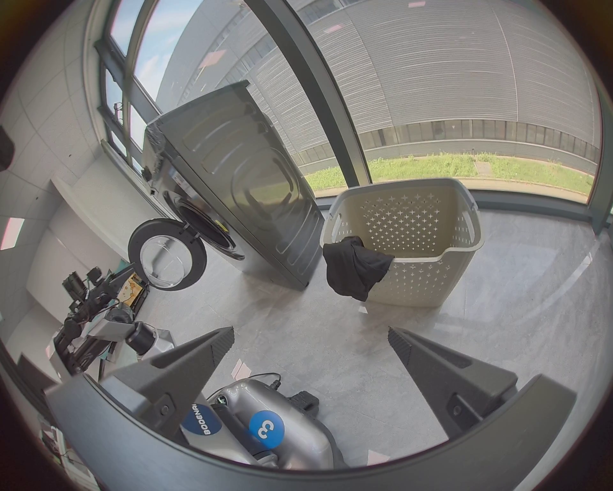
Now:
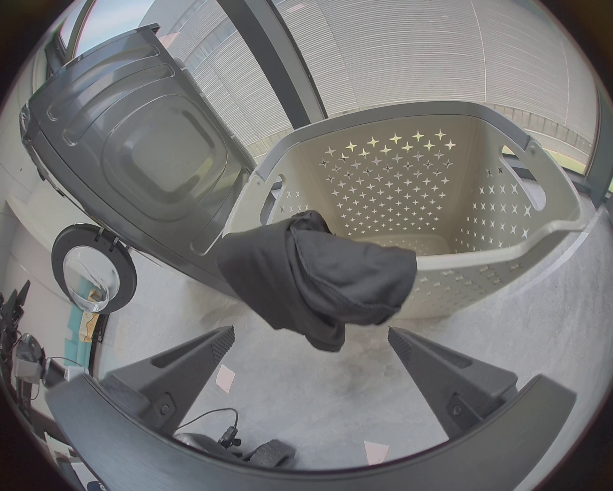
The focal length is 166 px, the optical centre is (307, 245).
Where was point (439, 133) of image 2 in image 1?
[430, 195]
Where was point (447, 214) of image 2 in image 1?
[439, 240]
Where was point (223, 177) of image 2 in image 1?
[296, 204]
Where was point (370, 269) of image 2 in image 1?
[377, 260]
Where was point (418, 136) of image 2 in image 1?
[417, 197]
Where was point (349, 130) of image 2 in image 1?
[378, 192]
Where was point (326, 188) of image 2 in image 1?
[363, 221]
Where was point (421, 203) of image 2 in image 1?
[422, 233]
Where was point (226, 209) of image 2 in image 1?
[297, 225]
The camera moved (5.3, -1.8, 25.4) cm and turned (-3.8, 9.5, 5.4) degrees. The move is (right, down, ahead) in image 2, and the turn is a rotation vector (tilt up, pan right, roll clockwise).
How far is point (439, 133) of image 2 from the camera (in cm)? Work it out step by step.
In image 1: (430, 195)
Lens distortion: too large to triangulate
Estimated depth ~ 19.9 cm
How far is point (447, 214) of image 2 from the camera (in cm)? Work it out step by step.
In image 1: (439, 240)
Lens distortion: too large to triangulate
Estimated depth ~ 31.8 cm
